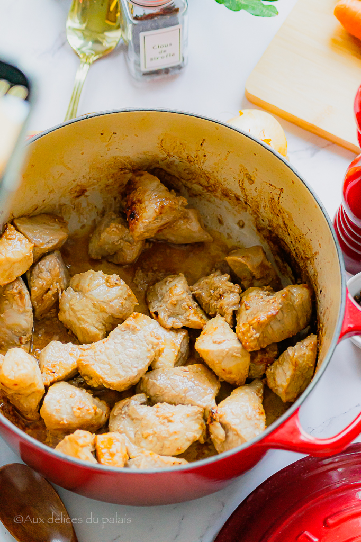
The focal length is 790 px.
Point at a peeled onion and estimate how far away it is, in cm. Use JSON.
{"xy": [262, 128], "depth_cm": 68.5}
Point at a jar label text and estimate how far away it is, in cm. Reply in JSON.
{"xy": [160, 48], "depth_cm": 70.1}
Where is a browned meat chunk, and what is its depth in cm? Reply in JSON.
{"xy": [158, 425], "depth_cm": 57.8}
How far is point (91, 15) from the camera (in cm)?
72.5
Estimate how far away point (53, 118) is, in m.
0.721
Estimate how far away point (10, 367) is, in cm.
57.2
